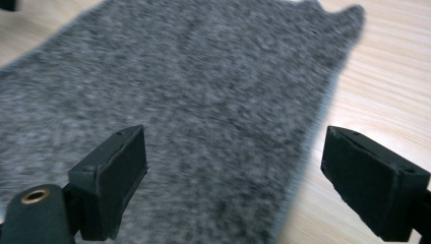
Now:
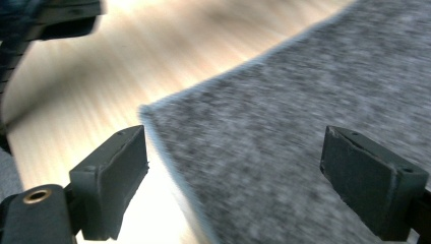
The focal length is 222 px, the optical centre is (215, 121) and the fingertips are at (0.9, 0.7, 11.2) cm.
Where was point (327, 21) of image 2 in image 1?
[94, 8]
